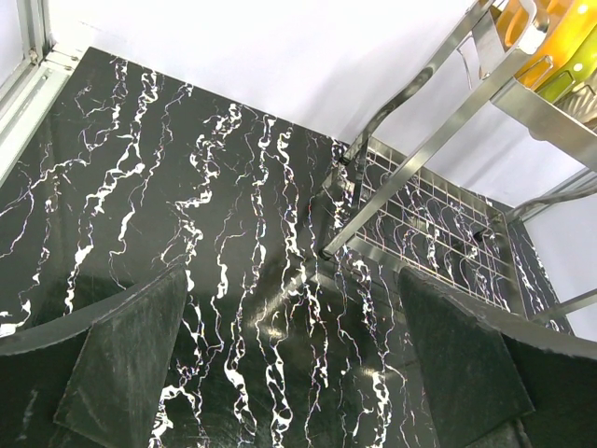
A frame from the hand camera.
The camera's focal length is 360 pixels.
* **camera range to the surface at column 62, row 345:** 2.7 inches.
* **the surface at column 310, row 68 ↔ the surface at column 62, row 345 distance:** 27.4 inches.
* **farther of the surface at column 118, row 396 and the surface at column 90, row 302:** The surface at column 90, row 302.
* **the surface at column 106, row 335-the surface at column 310, row 68 closer to camera:** The surface at column 106, row 335.
* **the surface at column 269, row 43 distance from lens:** 25.3 inches.
* **line length the surface at column 269, row 43 to the surface at column 340, row 299:** 18.2 inches.
